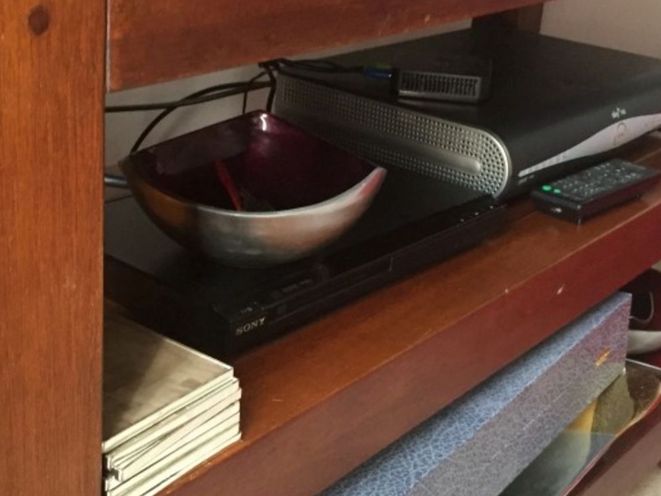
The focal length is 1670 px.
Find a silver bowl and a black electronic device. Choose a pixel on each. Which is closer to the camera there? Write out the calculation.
Silver bowl: pixel (255, 180), depth ≈ 125.2 cm
Black electronic device: pixel (512, 114), depth ≈ 137.9 cm
Comparison: 125.2 < 137.9
Answer: silver bowl
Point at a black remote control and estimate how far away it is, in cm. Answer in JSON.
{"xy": [594, 189], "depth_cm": 132.9}
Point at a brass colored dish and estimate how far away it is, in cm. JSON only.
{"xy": [535, 494], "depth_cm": 133.7}
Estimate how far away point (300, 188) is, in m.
1.25
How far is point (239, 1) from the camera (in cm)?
88.7
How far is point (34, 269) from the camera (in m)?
0.85
